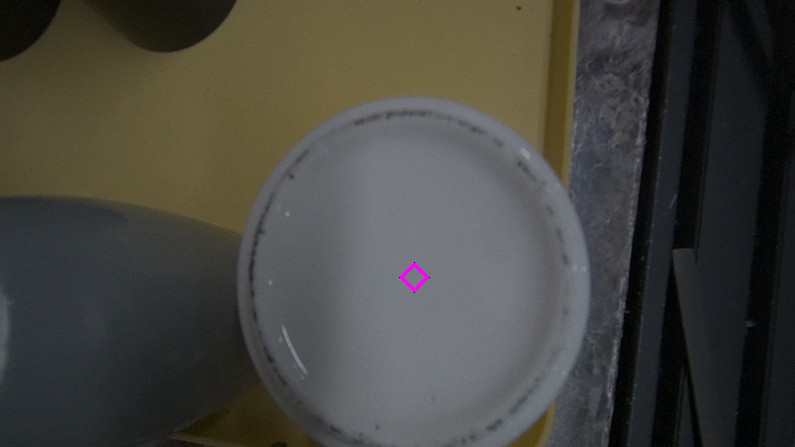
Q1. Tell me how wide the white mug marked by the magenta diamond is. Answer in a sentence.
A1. For the white mug marked by the magenta diamond, the width is 78 millimeters.

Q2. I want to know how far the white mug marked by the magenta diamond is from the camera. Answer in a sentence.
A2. Looking through the camera, the white mug marked by the magenta diamond is about 76 millimeters away.

